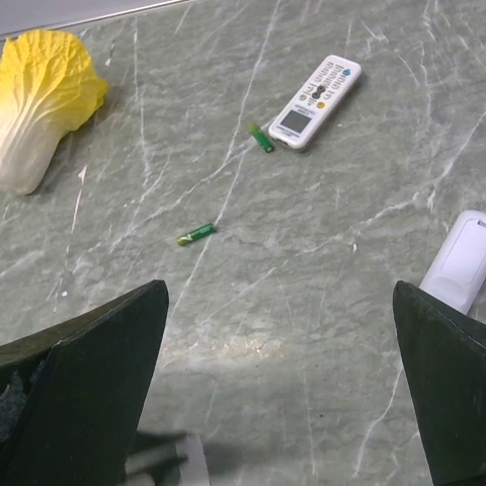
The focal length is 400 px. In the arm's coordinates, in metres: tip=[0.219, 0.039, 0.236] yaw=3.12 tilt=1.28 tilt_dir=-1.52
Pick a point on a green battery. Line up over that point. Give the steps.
Green battery: pixel (207, 230)
Going straight down, the gripper lands at: (345, 358)
Offset right in the picture ≈ -0.143 m
Offset up in the picture ≈ 0.137 m
Picture right, in the arm's axes = (cos(yaw), sin(yaw)) = (cos(3.12), sin(3.12)) = (-1.000, 0.022)
Picture up, in the arm's axes = (-sin(yaw), cos(yaw)) = (-0.022, -1.000)
Move = offset right × picture right + offset up × picture up = -0.143 × (-1.000, 0.022) + 0.137 × (-0.022, -1.000) = (0.140, -0.140) m
New position = tip + move = (0.219, 0.039) + (0.140, -0.140) = (0.359, -0.101) m
Length of the move = √(0.140² + (-0.140)²) = 0.198 m
Lined up to begin with (within 0.02 m)? 0.198 ≥ 0.02, so no
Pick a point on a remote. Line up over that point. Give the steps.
Remote: pixel (295, 127)
Going straight down, the gripper lands at: (345, 358)
Offset right in the picture ≈ -0.042 m
Offset up in the picture ≈ 0.248 m
Picture right, in the arm's axes = (cos(yaw), sin(yaw)) = (cos(3.12), sin(3.12)) = (-1.000, 0.022)
Picture up, in the arm's axes = (-sin(yaw), cos(yaw)) = (-0.022, -1.000)
Move = offset right × picture right + offset up × picture up = -0.042 × (-1.000, 0.022) + 0.248 × (-0.022, -1.000) = (0.037, -0.249) m
New position = tip + move = (0.219, 0.039) + (0.037, -0.249) = (0.256, -0.210) m
Length of the move = √(0.037² + (-0.249)²) = 0.252 m
Lined up to begin with (within 0.02 m)? 0.252 ≥ 0.02, so no
